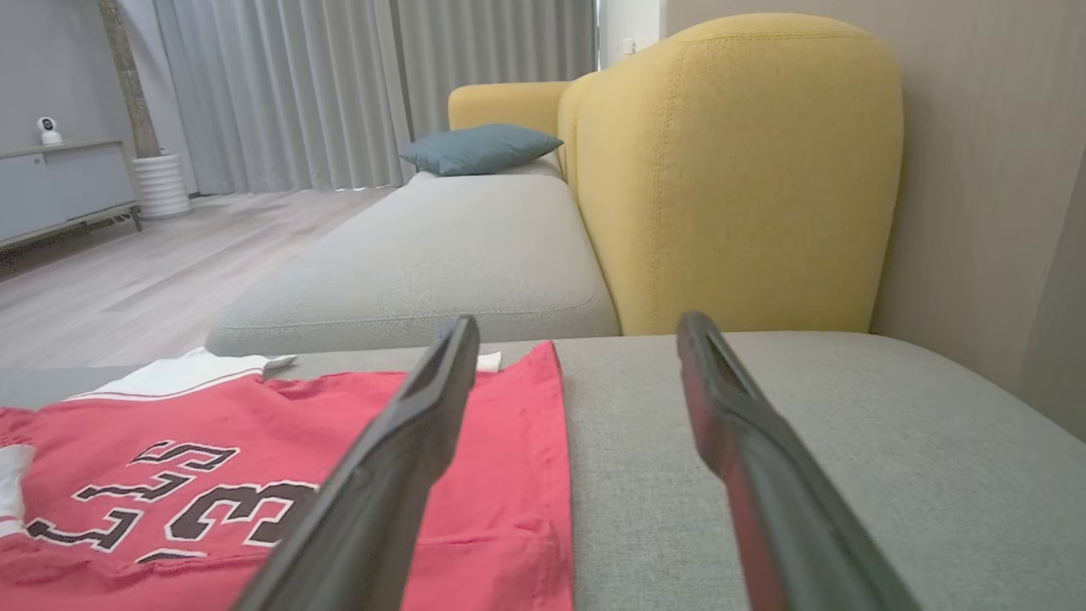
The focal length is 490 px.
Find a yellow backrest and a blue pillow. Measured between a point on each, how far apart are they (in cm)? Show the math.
Yellow backrest: pixel (733, 130), depth ≈ 51.8 cm
Blue pillow: pixel (478, 150), depth ≈ 169.2 cm
Gap across the image ≈ 57.7 cm
Depth gap = 169.2 − 51.8 = 117.4 cm
Distance = √(gap across the image² + depth gap²) = √(57.7² + 117.4²) = 130.8 cm
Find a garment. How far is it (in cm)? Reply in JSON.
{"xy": [117, 499], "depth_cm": 27.0}
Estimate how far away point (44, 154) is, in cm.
208.2
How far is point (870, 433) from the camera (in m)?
0.327
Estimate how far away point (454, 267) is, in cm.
72.5
